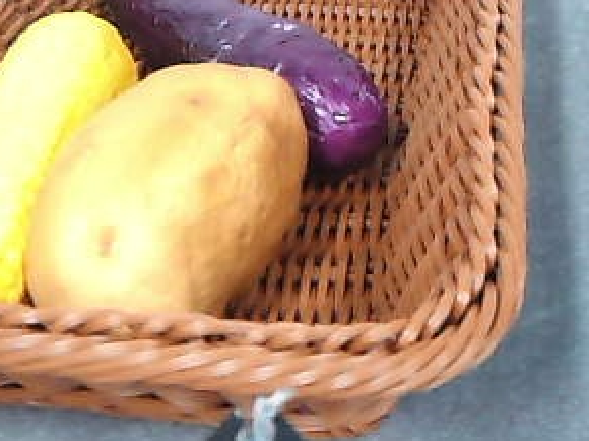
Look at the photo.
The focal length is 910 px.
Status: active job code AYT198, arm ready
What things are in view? A basket, a potato-like tuber, a purple eggplant-like item, a bumpy yellow item
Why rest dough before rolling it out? Resting relaxes the gluten, so the dough rolls out without springing back.
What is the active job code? AYT198
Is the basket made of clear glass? No, it's brown woven wicker.
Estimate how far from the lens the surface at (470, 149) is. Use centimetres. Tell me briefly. Estimated at 22.5 centimetres.
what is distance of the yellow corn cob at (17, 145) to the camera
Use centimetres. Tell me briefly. The depth is 25.9 centimetres.
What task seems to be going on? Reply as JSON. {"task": "picking or placing produce in a basket"}
